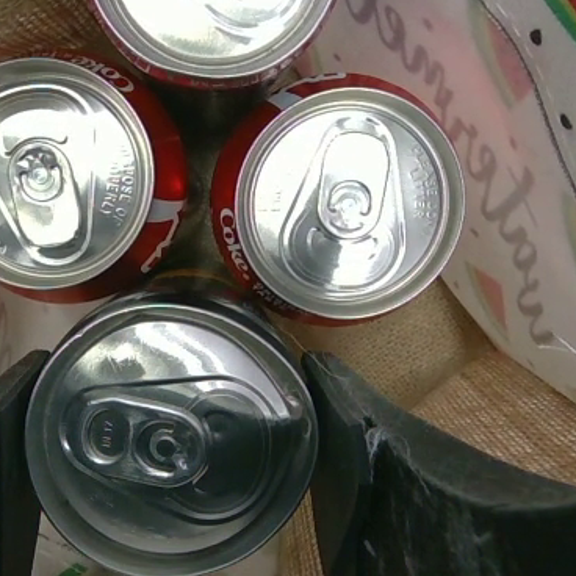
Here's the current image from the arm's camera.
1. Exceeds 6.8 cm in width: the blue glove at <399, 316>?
no blue glove visible
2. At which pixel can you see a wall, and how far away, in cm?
not in this picture
